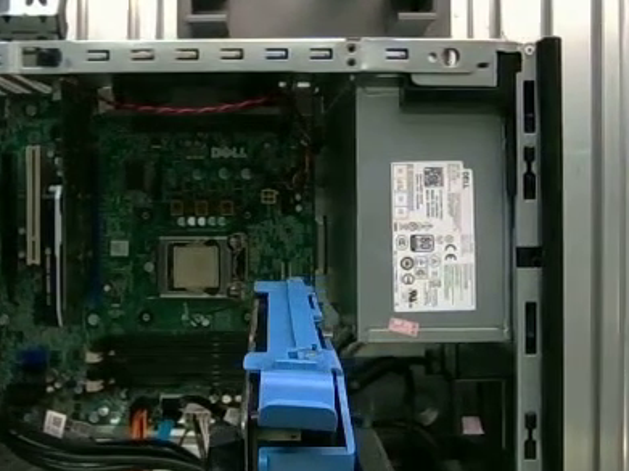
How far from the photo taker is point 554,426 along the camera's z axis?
336 mm

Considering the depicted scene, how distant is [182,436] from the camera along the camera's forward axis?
43.6cm

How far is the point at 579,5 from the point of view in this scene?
50.0 cm

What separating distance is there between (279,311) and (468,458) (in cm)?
26.9

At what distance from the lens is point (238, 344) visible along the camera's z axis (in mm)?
469

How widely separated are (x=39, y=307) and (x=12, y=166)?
10.6 centimetres

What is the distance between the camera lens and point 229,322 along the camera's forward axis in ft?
1.537

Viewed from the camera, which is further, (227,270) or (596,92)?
(596,92)

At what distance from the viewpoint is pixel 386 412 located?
19.43 inches

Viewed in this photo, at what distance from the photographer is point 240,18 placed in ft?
1.535

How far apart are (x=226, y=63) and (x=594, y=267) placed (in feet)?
1.143

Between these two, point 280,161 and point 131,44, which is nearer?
point 131,44

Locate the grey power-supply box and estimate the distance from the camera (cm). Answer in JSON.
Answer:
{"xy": [428, 222], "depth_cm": 33.7}

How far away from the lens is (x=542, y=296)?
0.332m

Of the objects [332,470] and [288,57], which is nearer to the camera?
[332,470]

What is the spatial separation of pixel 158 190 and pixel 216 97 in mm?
154

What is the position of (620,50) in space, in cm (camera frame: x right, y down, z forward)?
(23.6, -14.4, 50.5)

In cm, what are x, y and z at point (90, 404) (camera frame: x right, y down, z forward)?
(-16.5, 12.4, 46.1)
